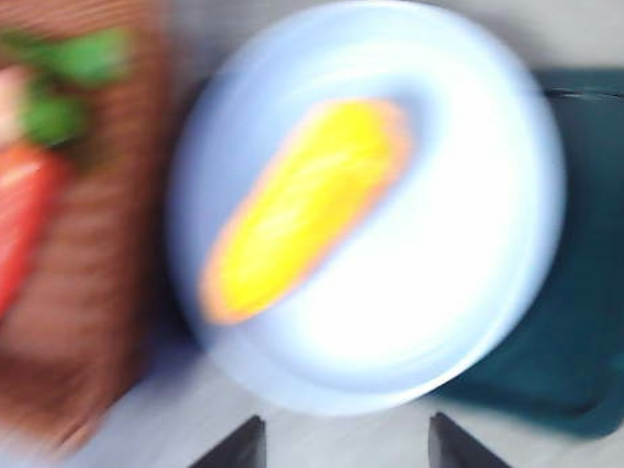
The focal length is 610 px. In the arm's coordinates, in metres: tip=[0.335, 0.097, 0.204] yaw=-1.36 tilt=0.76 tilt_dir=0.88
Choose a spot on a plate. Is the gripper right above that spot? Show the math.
Plate: at (483, 274)
Where the gripper would land: (542, 423)
Error right in the picture ≈ -0.020 m
Error up in the picture ≈ 0.067 m
Picture right, in the arm's axes = (cos(yaw), sin(yaw)) = (cos(-1.36), sin(-1.36)) = (0.209, -0.978)
Picture up, in the arm's axes = (-sin(yaw), cos(yaw)) = (0.978, 0.209)
Move = error right × picture right + error up × picture up = -0.020 × (0.209, -0.978) + 0.067 × (0.978, 0.209) = (0.061, 0.034) m
New position = tip + move = (0.335, 0.097) + (0.061, 0.034) = (0.396, 0.131) m
Distance to move = √(0.061² + 0.034²) = 0.070 m
Lined up (within 0.02 m)? 0.070 ≥ 0.02, so no
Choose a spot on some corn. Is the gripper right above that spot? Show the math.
Corn: at (305, 206)
Where the gripper would land: (542, 423)
Error right in the picture ≈ -0.088 m
Error up in the picture ≈ 0.096 m
Picture right, in the arm's axes = (cos(yaw), sin(yaw)) = (cos(-1.36), sin(-1.36)) = (0.209, -0.978)
Picture up, in the arm's axes = (-sin(yaw), cos(yaw)) = (0.978, 0.209)
Move = error right × picture right + error up × picture up = -0.088 × (0.209, -0.978) + 0.096 × (0.978, 0.209) = (0.075, 0.106) m
New position = tip + move = (0.335, 0.097) + (0.075, 0.106) = (0.410, 0.203) m
Distance to move = √(0.075² + 0.106²) = 0.130 m
Lined up (within 0.02 m)? 0.130 ≥ 0.02, so no
